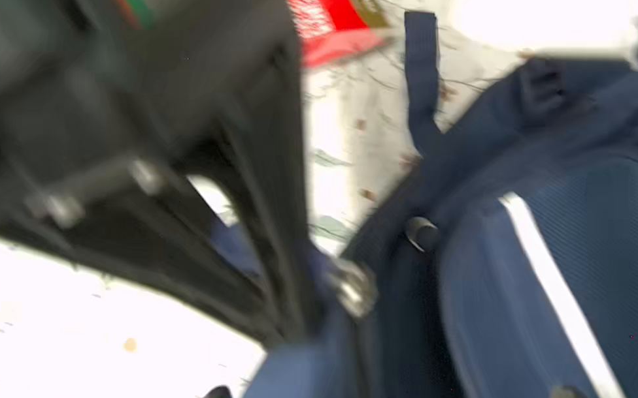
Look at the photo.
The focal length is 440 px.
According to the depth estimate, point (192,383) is 25.0 cm from the camera.
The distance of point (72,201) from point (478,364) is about 13.5 cm.
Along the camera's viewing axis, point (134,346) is 25.9 cm out.
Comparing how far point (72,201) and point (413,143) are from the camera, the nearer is point (72,201).
